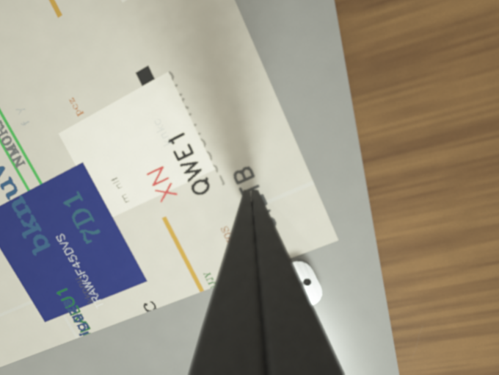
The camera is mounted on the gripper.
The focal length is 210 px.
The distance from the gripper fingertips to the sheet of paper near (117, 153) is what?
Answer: 66mm
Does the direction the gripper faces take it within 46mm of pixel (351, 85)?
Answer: No
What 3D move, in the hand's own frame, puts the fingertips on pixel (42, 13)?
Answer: Left 92mm, up 72mm and forward 38mm
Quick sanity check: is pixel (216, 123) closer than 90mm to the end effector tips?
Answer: Yes
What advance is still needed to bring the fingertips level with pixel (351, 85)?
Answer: 16mm
